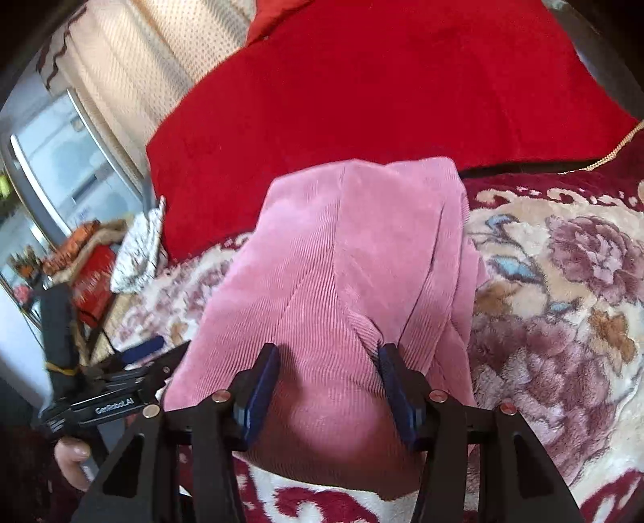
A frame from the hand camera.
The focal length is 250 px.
Input: What depth does the camera see pixel (311, 330) at? Reply in plain English.
Output: The depth of pixel (311, 330) is 0.124m.
Input: Pixel (394, 345) — depth? Reply in plain English.
Output: The picture puts pixel (394, 345) at a depth of 0.109m.
Input: Is the gap between the camera and pixel (300, 303) smaller than 0.05m?
Output: No.
Input: More than 0.8m between the camera and pixel (195, 315)?
Output: No.
Input: Pixel (311, 330) and pixel (394, 345): distance? Reply in plain English.
Output: Measured point to point, pixel (311, 330) and pixel (394, 345) are 0.042m apart.
Input: Give an estimate of the distance between pixel (309, 191) and pixel (289, 198). Reply in plain English.
Output: Measured in 3D, the distance from pixel (309, 191) to pixel (289, 198) is 0.028m.
